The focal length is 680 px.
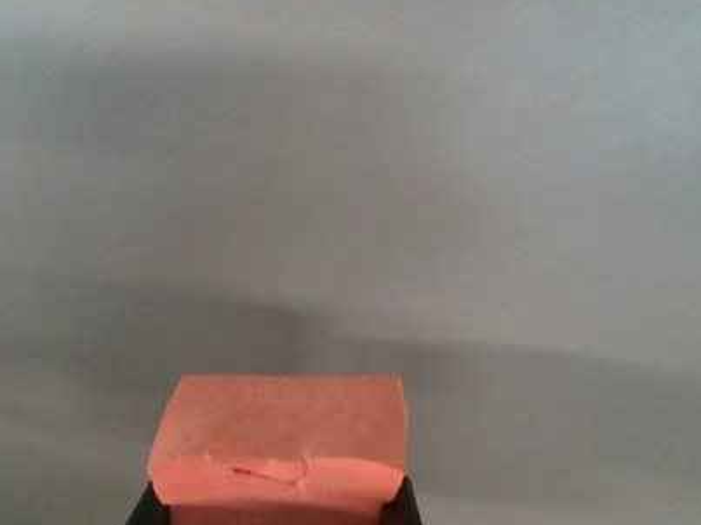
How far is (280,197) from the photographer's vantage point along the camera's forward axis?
0.810ft

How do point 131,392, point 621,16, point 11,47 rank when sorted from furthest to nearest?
1. point 131,392
2. point 11,47
3. point 621,16

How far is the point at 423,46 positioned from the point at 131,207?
0.123 m

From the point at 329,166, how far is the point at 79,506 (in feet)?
0.611

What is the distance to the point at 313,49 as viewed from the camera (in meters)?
0.232

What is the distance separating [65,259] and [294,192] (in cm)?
9.7

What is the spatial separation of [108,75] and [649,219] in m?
0.199

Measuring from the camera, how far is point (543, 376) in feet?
0.835

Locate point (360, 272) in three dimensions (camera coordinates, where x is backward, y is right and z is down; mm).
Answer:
(-251, 4, 3)

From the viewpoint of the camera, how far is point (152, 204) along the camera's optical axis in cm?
25.2

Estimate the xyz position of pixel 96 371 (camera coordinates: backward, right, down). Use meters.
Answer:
(-0.272, -0.104, 0.045)

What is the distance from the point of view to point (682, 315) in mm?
243

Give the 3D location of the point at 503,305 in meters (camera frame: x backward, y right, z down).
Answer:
(-0.249, 0.056, 0.016)

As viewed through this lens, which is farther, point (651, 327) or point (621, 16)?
point (651, 327)

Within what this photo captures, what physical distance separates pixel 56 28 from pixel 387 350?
0.170 metres

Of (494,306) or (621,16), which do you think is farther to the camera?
(494,306)

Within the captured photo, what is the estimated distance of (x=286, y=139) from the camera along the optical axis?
24.1 cm

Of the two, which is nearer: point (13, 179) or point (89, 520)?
point (13, 179)

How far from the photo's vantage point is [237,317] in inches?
10.22

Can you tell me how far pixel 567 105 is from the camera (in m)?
0.229

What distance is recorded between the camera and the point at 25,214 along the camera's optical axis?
25.7 cm

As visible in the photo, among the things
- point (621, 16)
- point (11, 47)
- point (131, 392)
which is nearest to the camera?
point (621, 16)

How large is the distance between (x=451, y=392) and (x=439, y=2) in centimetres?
14.1
